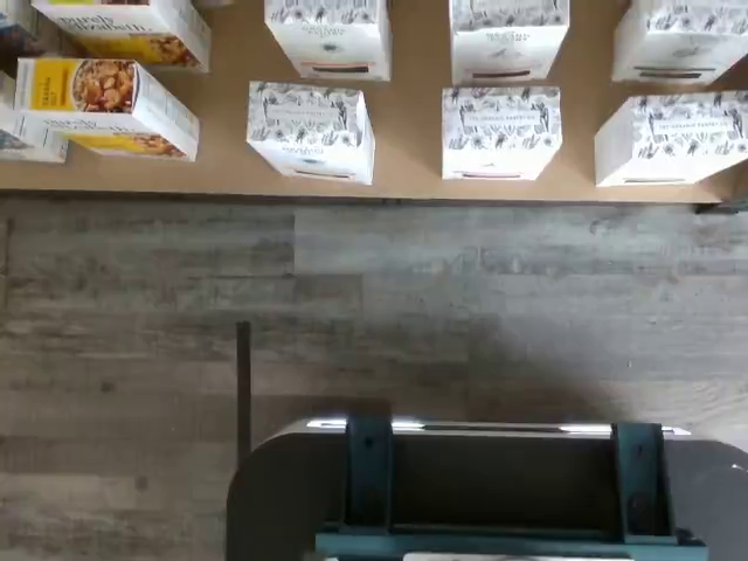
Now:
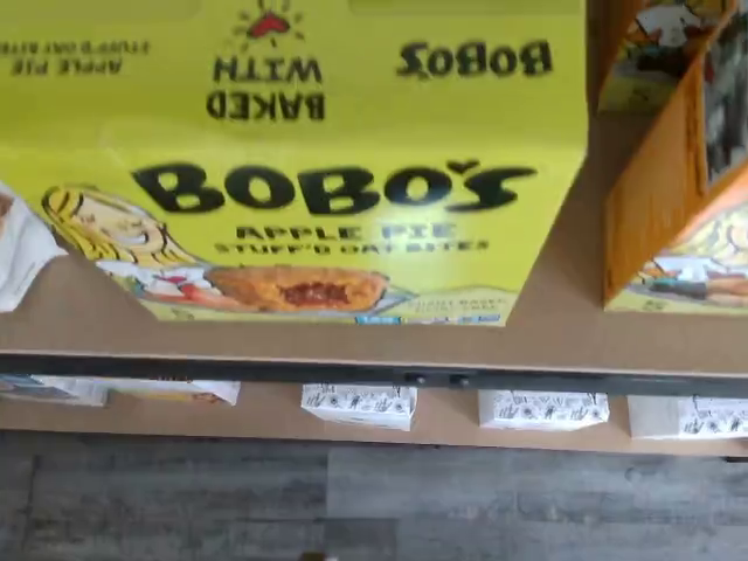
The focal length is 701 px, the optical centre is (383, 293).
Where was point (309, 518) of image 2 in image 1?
[277, 274]
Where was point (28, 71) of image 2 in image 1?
out of view
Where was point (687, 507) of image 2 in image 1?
[651, 258]
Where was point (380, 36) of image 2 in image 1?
out of view
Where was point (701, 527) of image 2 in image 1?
[664, 277]
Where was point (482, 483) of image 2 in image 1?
[446, 239]
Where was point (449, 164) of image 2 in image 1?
out of view
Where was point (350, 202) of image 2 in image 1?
out of view
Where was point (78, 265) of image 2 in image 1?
out of view
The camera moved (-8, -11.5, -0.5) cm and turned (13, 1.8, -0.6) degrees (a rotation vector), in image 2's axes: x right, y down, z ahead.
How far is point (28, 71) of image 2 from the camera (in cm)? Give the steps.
Match in image 1: out of view, so can't triangulate
Depth ≈ 17.5 cm
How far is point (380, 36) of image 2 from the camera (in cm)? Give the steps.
Match in image 1: out of view, so can't triangulate
Depth ≈ 17.3 cm
